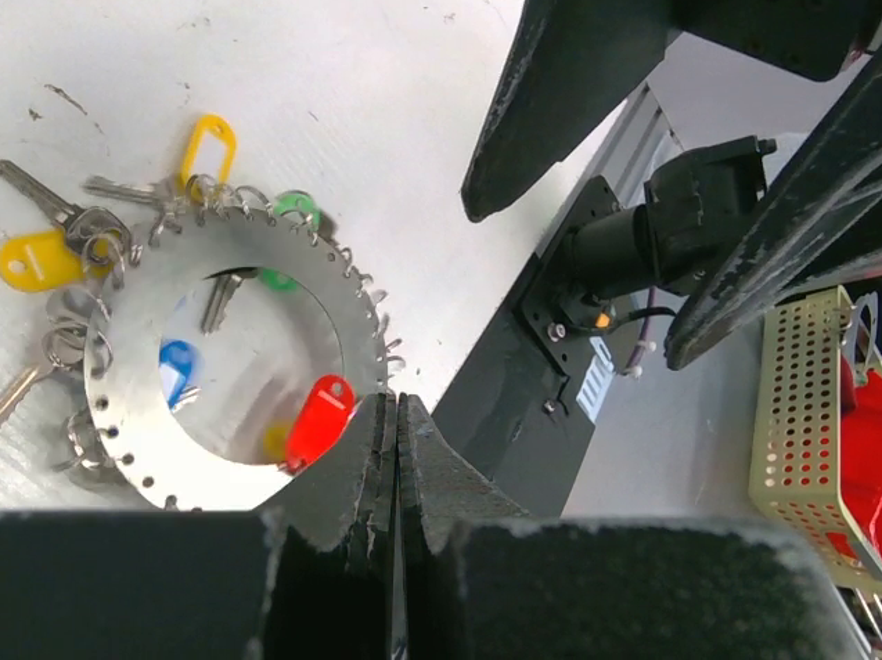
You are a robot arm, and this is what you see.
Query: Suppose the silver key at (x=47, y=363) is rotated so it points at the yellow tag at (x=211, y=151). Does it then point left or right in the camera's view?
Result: right
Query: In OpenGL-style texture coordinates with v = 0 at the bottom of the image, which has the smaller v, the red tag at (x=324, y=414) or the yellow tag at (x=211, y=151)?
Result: the red tag
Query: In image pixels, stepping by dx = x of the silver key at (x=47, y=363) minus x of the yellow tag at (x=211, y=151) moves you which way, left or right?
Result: left
